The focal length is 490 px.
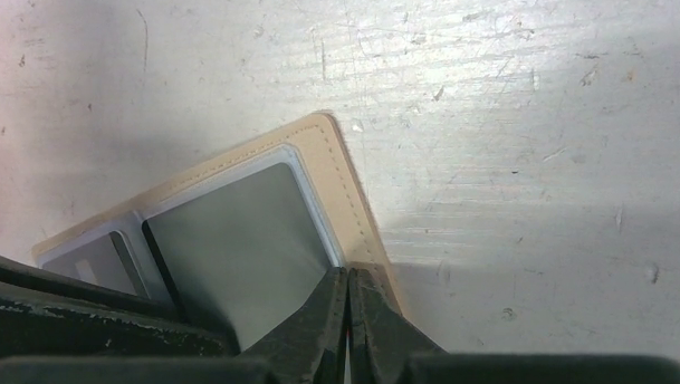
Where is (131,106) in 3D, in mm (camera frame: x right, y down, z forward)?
(-75, -31, 179)

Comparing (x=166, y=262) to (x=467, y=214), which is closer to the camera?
(x=467, y=214)

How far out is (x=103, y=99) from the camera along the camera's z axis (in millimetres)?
184

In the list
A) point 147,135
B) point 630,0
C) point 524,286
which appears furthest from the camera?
point 147,135

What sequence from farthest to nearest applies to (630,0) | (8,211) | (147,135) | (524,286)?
(8,211), (147,135), (524,286), (630,0)

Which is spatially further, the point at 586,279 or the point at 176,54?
the point at 176,54

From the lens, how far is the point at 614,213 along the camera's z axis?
0.390 feet

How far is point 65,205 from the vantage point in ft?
0.670

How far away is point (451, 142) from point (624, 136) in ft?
0.139

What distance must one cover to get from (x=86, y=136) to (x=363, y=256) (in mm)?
120

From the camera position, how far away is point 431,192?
13.8 cm

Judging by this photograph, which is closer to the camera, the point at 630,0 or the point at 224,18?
the point at 630,0

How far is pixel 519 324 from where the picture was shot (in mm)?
134

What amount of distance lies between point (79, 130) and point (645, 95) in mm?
191

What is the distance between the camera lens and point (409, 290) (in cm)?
14.6

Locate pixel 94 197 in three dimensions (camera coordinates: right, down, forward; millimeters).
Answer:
(-98, 2, 196)

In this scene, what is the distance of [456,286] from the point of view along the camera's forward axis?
0.459 feet

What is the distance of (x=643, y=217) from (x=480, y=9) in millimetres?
66

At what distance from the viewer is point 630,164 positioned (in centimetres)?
11.6

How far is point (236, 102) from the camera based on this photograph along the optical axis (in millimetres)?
160

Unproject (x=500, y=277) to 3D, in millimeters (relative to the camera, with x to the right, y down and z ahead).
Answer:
(45, 24, 134)

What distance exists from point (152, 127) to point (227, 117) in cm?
3.3
